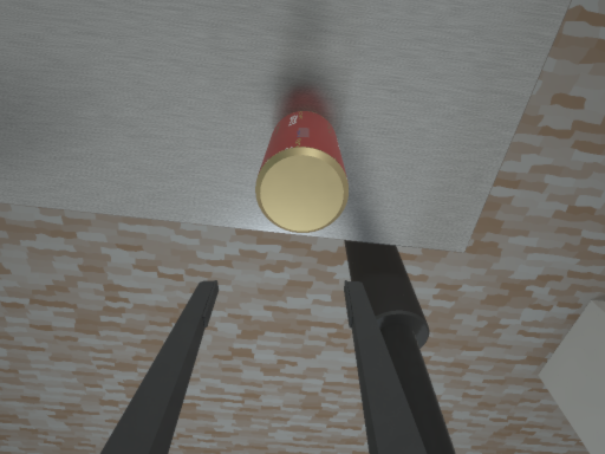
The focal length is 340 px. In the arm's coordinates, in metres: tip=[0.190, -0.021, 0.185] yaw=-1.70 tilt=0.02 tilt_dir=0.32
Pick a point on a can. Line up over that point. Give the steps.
Can: pixel (303, 175)
Spot straight below the gripper: (291, 189)
Offset right in the picture ≈ 0.008 m
Offset up in the picture ≈ 0.010 m
Picture right, in the arm's axes = (cos(yaw), sin(yaw)) = (cos(-1.70), sin(-1.70)) = (-0.129, -0.992)
Picture up, in the arm's axes = (-sin(yaw), cos(yaw)) = (0.992, -0.129)
Move = offset right · picture right + offset up · picture up = 0.008 · (-0.129, -0.992) + 0.010 · (0.992, -0.129) = (0.009, -0.009) m
New position = tip + move = (0.190, -0.021) + (0.009, -0.009) = (0.199, -0.030) m
Distance to move = √(0.009² + (-0.009)²) = 0.013 m
Lined up to begin with (within 0.02 m)? 0.013 < 0.02, so yes
